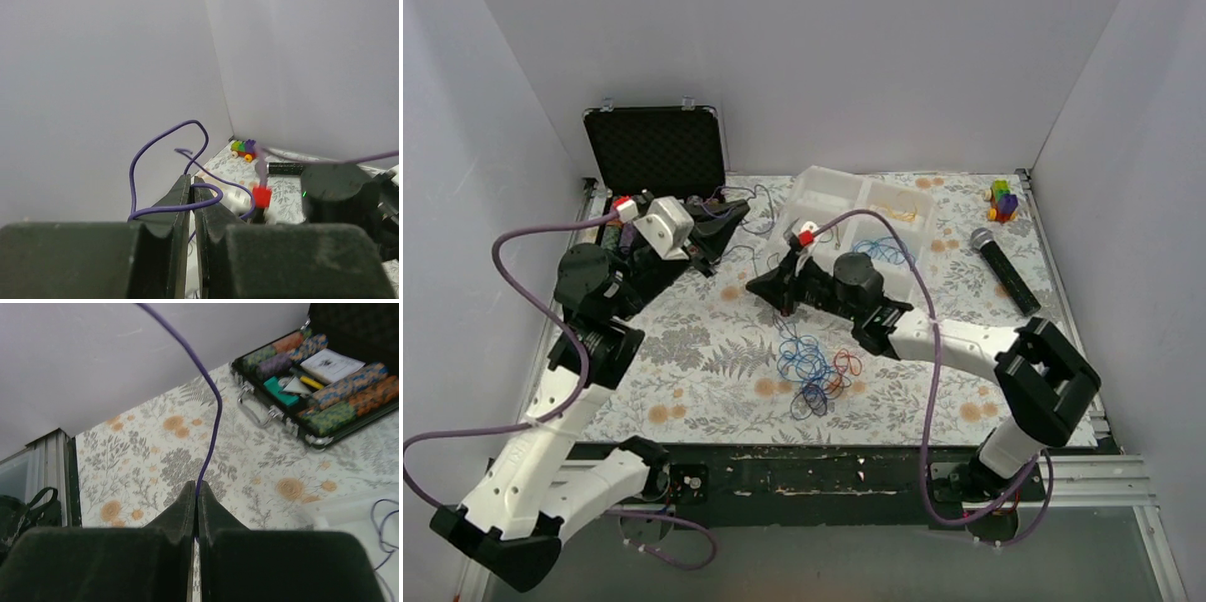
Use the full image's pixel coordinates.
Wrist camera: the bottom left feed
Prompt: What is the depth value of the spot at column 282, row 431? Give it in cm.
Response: around 44.2 centimeters

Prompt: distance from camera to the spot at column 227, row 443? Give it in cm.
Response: around 45.8 centimeters

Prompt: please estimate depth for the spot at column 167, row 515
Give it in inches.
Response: around 3.6 inches

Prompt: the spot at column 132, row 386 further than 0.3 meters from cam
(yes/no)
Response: yes

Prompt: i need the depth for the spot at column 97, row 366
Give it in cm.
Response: around 55.7 centimeters

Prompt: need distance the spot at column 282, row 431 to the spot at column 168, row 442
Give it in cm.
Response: around 22.1 centimeters

